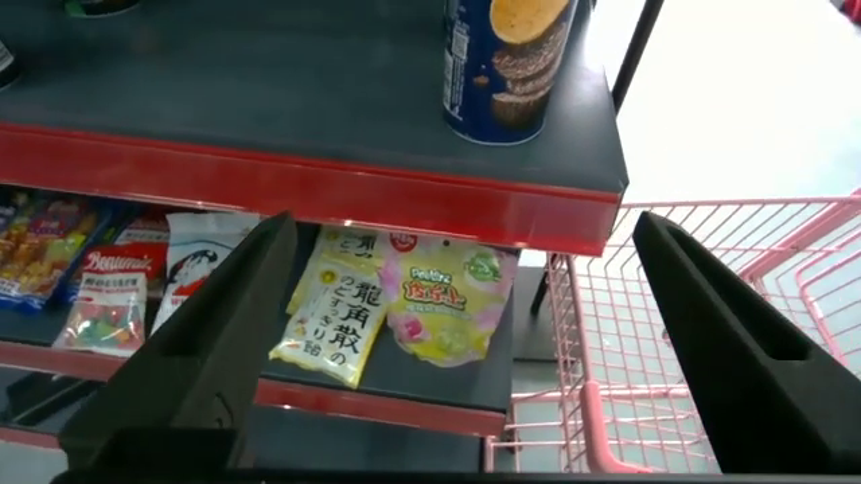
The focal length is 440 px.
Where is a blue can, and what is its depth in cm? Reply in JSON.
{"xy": [510, 67], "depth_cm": 22.0}
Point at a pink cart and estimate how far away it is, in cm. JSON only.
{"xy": [593, 417], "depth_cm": 37.6}
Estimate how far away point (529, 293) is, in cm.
123.7
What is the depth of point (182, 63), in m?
0.321
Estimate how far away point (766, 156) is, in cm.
186.8
